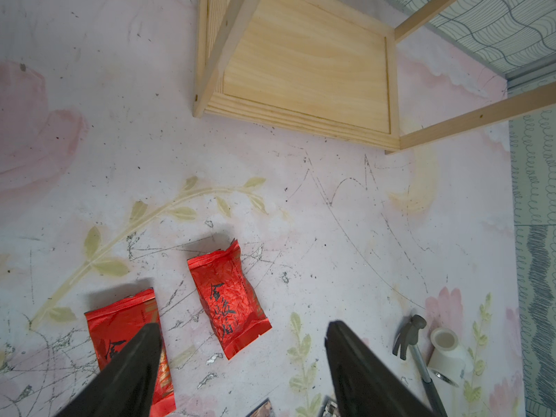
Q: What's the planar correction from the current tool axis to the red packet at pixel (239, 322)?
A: Left 4 millimeters / down 111 millimeters.
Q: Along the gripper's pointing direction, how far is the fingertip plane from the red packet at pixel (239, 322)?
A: Approx. 91 millimeters.
